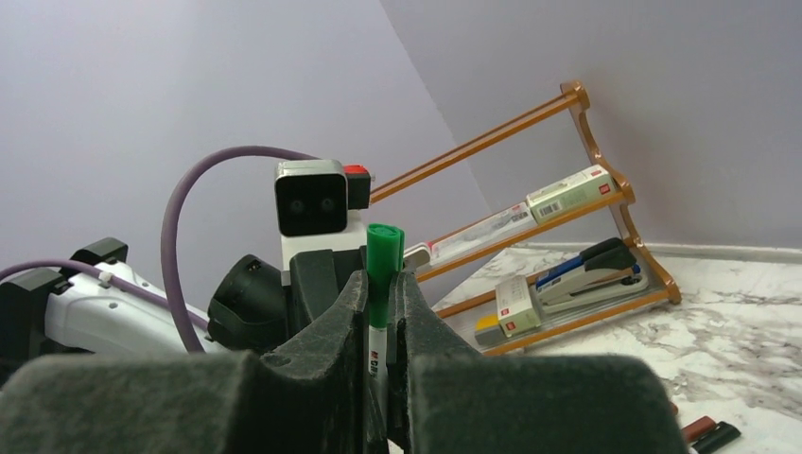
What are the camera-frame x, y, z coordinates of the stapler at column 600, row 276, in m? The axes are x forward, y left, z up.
0.586, -0.281, -0.067
